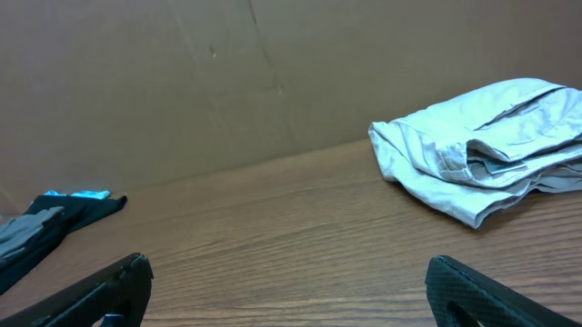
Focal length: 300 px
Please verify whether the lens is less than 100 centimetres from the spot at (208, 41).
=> Yes.
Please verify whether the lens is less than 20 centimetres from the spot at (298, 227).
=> No.
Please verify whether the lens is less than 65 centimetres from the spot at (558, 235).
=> Yes.
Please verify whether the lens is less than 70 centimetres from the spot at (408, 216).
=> Yes.
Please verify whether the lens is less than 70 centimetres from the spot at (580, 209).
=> Yes.
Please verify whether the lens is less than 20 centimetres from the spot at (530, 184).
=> No.
